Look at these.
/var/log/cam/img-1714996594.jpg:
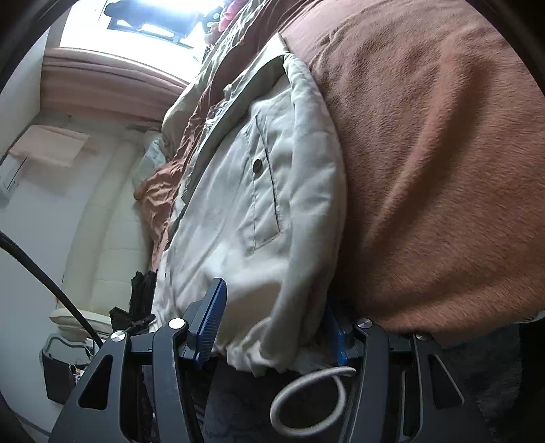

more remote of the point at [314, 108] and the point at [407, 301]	the point at [314, 108]
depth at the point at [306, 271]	82 mm
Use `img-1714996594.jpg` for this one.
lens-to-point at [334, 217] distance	83 mm
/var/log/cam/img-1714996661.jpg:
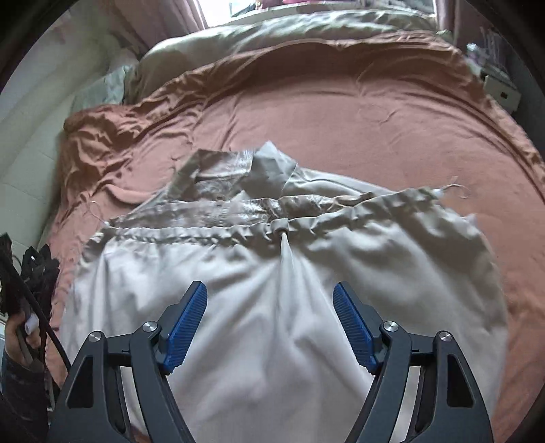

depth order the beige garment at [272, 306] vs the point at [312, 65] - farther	the point at [312, 65]
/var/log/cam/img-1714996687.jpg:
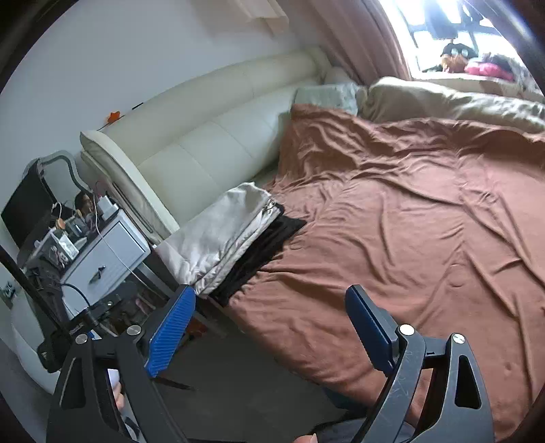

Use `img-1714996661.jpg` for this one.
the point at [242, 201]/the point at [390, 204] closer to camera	the point at [390, 204]
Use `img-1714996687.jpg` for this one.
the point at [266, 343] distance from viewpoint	360 mm
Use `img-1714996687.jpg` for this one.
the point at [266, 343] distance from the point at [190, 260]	330 mm
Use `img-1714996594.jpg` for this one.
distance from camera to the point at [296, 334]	88 mm
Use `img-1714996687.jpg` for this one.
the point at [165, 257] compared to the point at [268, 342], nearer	the point at [268, 342]
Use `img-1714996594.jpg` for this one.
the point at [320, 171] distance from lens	88 mm
